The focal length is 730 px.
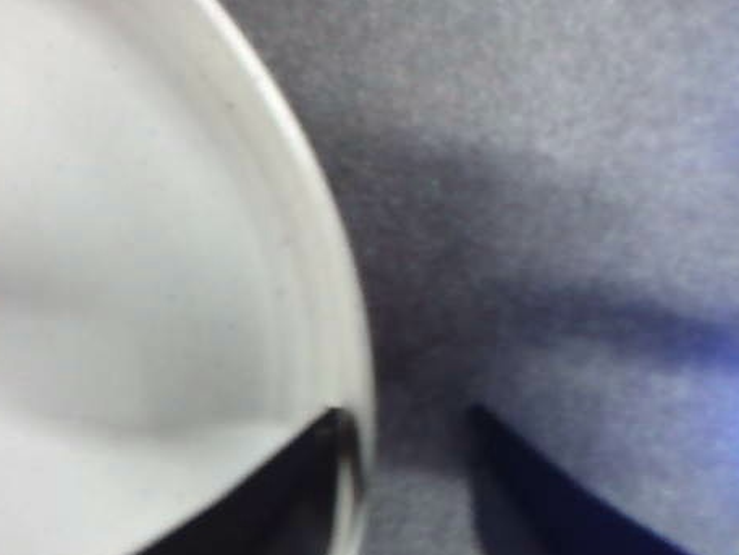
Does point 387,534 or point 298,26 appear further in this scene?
point 387,534

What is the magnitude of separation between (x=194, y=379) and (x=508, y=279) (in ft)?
0.213

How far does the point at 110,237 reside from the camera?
0.144 meters

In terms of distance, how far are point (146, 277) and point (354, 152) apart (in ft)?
0.155

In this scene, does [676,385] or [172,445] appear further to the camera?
[172,445]

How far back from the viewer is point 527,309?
0.135m

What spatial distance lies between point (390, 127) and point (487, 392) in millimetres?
54

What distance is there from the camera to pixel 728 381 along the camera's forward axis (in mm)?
130

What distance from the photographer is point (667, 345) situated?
0.429 feet

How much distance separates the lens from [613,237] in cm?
12.8

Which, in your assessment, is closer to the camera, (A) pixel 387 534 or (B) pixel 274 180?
(B) pixel 274 180

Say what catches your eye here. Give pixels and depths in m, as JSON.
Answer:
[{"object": "plate", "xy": [68, 248], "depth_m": 0.147}]

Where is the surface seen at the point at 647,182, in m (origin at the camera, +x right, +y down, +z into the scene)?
(0.048, -0.016, 0.124)

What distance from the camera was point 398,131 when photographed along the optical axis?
0.132 meters

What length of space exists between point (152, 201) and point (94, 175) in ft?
0.040

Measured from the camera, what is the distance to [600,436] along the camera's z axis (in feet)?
0.454

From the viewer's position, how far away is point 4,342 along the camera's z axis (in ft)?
0.511

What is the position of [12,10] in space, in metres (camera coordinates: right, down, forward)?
(-0.065, -0.049, 0.138)
